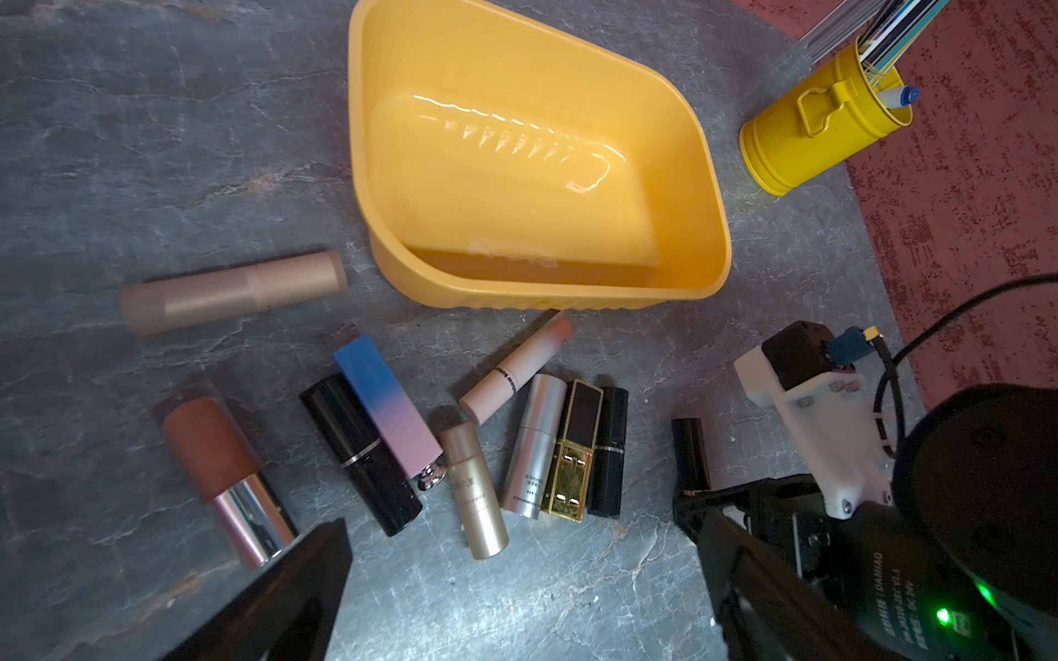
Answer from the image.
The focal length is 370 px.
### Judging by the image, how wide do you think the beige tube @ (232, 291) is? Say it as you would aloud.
Two centimetres

